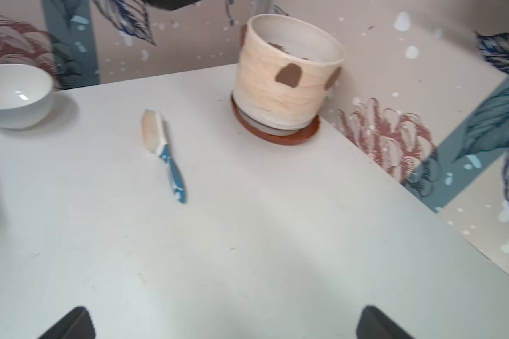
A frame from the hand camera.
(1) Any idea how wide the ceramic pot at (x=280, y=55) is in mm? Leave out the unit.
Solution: 181
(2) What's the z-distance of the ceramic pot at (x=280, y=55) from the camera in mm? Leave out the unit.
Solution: 464
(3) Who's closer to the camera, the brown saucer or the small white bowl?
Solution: small white bowl
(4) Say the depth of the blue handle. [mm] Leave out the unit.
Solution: 444
